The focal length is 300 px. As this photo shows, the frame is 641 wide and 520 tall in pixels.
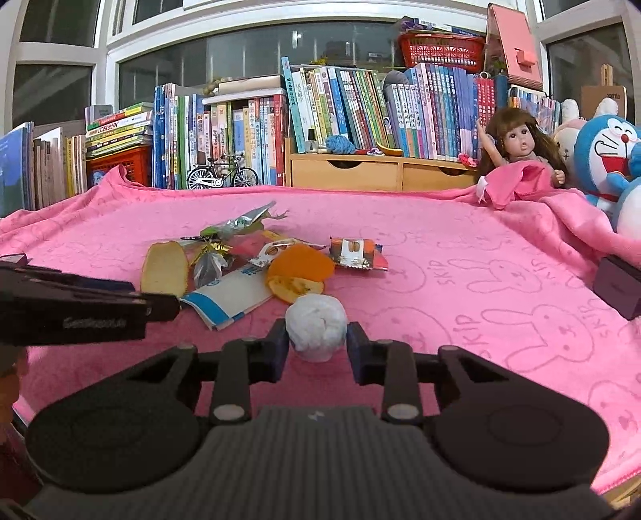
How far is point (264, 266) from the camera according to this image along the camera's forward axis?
24.9cm

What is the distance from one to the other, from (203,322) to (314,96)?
613mm

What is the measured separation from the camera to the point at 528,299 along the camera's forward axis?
0.223 m

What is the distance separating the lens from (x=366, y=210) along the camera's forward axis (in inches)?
19.69

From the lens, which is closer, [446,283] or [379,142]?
[446,283]

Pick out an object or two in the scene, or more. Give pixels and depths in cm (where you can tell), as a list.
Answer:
- blue plush toy (605, 152)
- gold twist (217, 249): 25.5 cm
- orange peel (302, 263): 22.6 cm

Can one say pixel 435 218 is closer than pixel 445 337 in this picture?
No

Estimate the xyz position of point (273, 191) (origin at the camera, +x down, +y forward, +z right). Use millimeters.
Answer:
(-141, 646, -99)

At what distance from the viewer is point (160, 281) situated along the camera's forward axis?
0.744ft

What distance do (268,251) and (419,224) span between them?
0.852 feet

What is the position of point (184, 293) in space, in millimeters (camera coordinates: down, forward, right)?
(32, 234, -113)

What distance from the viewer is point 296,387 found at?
0.497 feet

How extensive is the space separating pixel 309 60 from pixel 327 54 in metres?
0.064

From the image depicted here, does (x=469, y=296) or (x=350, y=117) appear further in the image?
(x=350, y=117)

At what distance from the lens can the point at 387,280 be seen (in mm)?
269

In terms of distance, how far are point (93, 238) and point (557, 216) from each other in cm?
69.4

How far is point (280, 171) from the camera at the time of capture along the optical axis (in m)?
0.666

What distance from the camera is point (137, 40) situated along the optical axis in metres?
0.703
